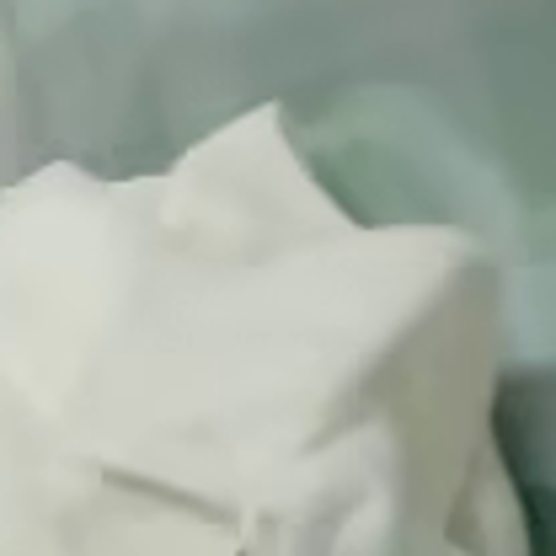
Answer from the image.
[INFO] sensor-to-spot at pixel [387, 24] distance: 0.234 m
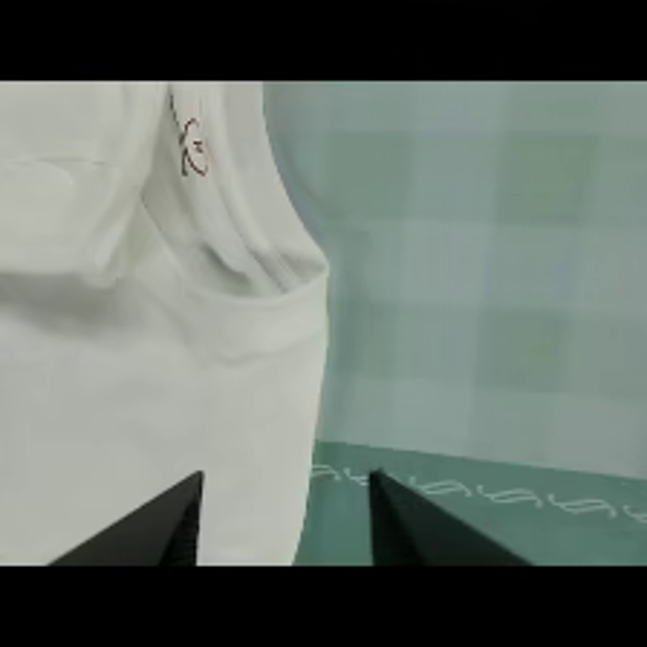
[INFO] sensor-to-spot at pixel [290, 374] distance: 0.364 m
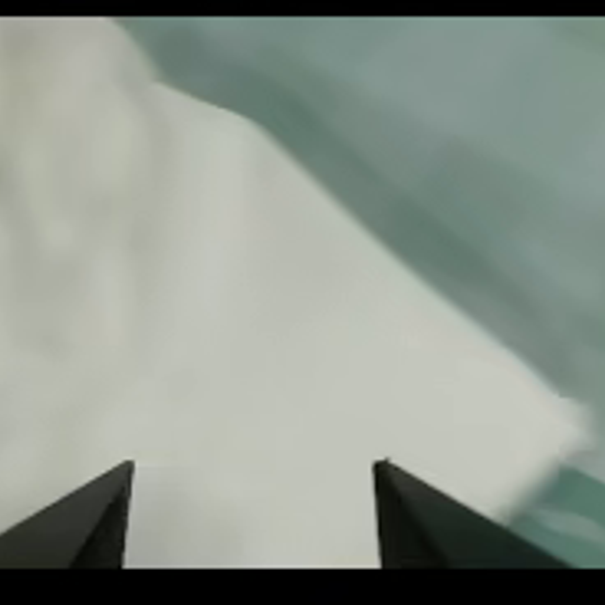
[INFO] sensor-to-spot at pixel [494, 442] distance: 0.285 m
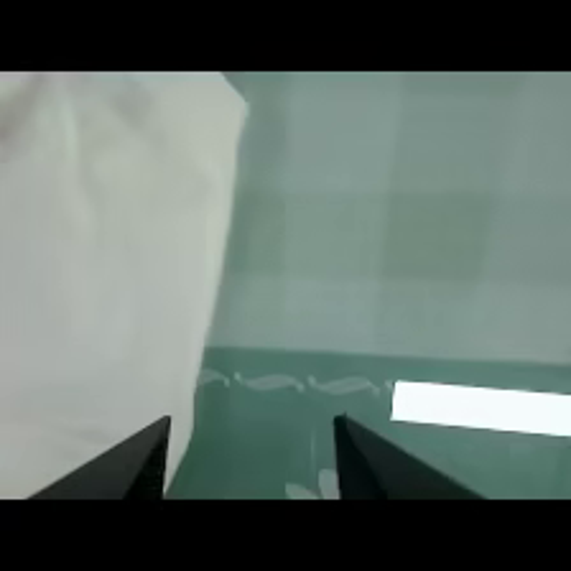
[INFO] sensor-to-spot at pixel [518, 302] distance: 0.253 m
